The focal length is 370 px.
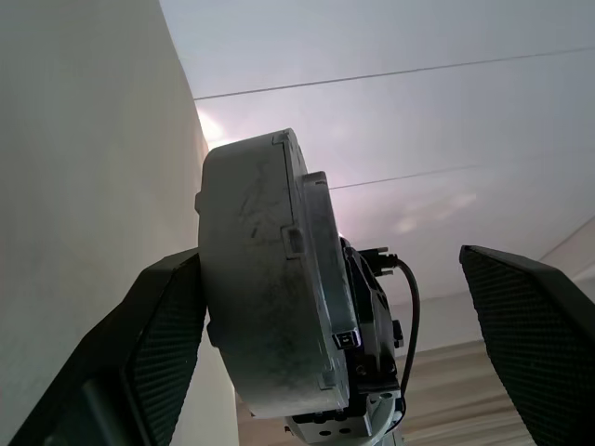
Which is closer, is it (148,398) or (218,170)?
(148,398)

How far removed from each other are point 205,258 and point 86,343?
3.2cm

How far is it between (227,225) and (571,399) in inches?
3.04

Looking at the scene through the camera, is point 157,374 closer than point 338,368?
Yes

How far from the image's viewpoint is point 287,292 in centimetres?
8.3

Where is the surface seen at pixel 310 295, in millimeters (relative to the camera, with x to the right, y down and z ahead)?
(3, 16, 82)

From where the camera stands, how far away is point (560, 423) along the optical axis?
66 mm

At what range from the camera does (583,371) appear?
0.199 feet

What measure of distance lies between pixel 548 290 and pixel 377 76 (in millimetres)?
660

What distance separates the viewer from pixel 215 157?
4.10 inches

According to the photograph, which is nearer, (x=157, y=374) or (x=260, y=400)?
(x=157, y=374)

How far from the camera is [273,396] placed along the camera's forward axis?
0.091 metres

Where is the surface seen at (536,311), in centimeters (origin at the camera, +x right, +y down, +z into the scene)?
(4.6, 1.7, 7.0)

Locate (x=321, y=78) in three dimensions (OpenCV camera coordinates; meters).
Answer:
(0.042, -0.266, 0.660)

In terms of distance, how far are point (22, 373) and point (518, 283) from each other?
7.54 inches

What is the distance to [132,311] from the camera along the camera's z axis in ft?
0.219

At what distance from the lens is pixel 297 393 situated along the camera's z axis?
90 millimetres

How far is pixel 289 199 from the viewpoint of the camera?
0.089 m

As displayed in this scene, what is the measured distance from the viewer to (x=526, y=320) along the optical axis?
73 millimetres

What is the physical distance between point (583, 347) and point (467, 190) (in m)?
0.914

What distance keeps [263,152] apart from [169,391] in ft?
0.200
